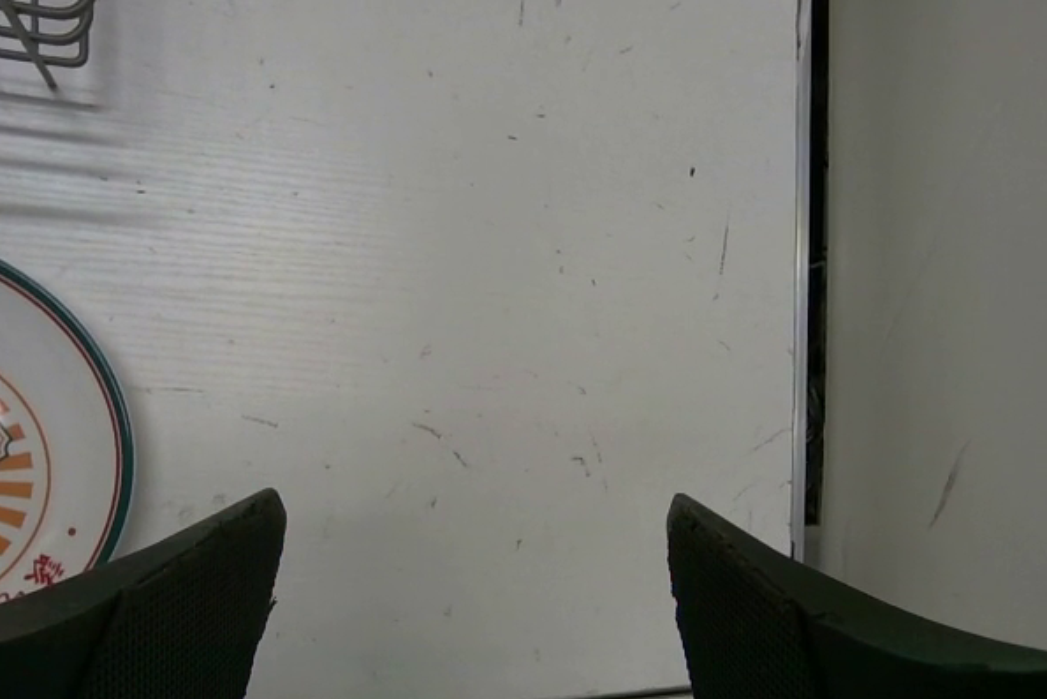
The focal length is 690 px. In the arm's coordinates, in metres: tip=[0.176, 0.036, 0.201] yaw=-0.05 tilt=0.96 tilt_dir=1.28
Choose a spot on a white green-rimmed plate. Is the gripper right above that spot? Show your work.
White green-rimmed plate: pixel (34, 423)
Spot straight below the gripper: (357, 478)
Error right in the image: about -0.132 m
Error up in the image: about 0.022 m
Image right, in the arm's axes = (cos(yaw), sin(yaw)) = (cos(-0.05), sin(-0.05)) = (0.999, -0.050)
Image up, in the arm's axes = (-sin(yaw), cos(yaw)) = (0.050, 0.999)
Move = error right * image right + error up * image up = -0.132 * (0.999, -0.050) + 0.022 * (0.050, 0.999) = (-0.131, 0.029) m
Target = tip + move = (0.176, 0.036) + (-0.131, 0.029) = (0.045, 0.065) m
Distance to move = sqrt((-0.131)^2 + 0.029^2) = 0.134 m
Lined up (within 0.02 m)? 0.134 >= 0.02, so no
